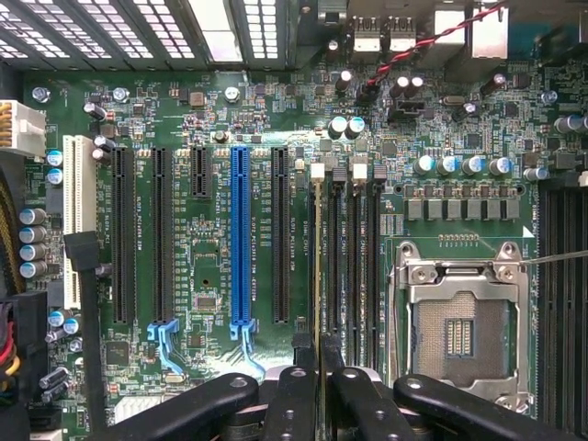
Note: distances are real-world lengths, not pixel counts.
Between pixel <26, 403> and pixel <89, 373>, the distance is 2.8 cm.
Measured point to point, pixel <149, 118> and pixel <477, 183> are 17.8 cm apart.
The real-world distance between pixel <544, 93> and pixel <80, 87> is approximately 24.9 cm.
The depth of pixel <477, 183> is 19.3 cm.
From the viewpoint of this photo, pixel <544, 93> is 19.5 cm away.
